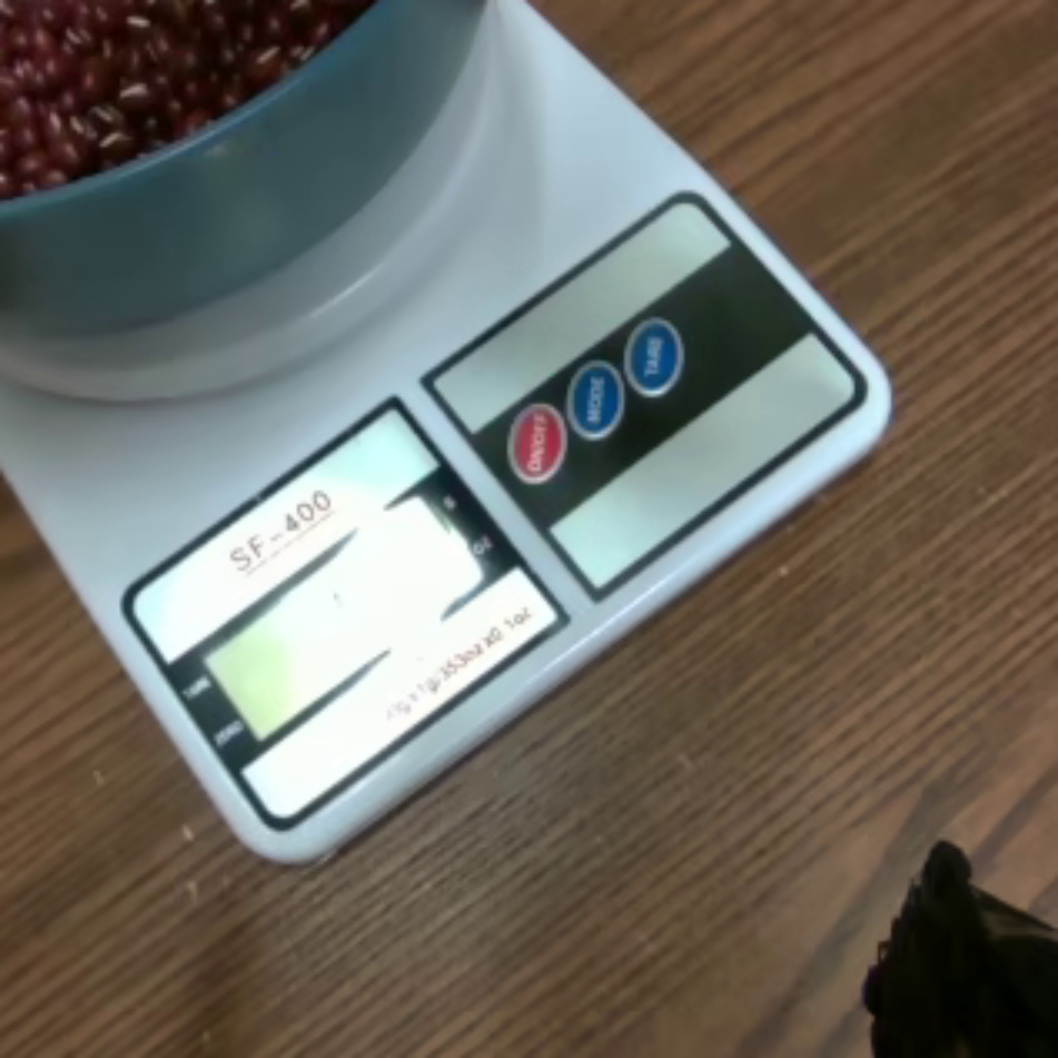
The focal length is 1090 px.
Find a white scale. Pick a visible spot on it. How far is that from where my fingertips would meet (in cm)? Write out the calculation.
Where the fingertips would meet: pixel (381, 931), depth ≈ 9.5 cm
White scale: pixel (392, 475), depth ≈ 21.0 cm
Ahead = object depth − fingertip depth = 21.0 − 9.5 = 11.5 cm
Right of the fingertips ≈ 0.1 cm
Down from the fingertips ≈ -4.8 cm
Straight-line distance = √(ahead² + right² + down²) = √(11.5² + 0.1² + (-4.8)²) = 12.5 cm
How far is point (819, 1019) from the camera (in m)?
0.189
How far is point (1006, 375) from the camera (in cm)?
21.9
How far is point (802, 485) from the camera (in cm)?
20.4
